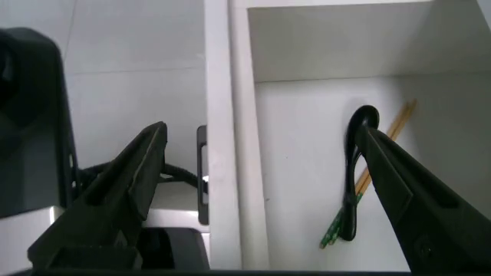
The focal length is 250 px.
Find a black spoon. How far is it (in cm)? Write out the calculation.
Pixel: (364, 118)
Edges: (340, 236), (367, 105)
Span in the image = √((367 − 340)² + (236 − 105)²) = 134 px
Actual span ≈ 16.5 cm
Distance = focal length × actual span / span in the image = 250 × 16.5 / 134 = 30.8 cm
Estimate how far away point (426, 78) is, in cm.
36.7
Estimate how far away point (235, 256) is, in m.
0.147
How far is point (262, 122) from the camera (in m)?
0.350
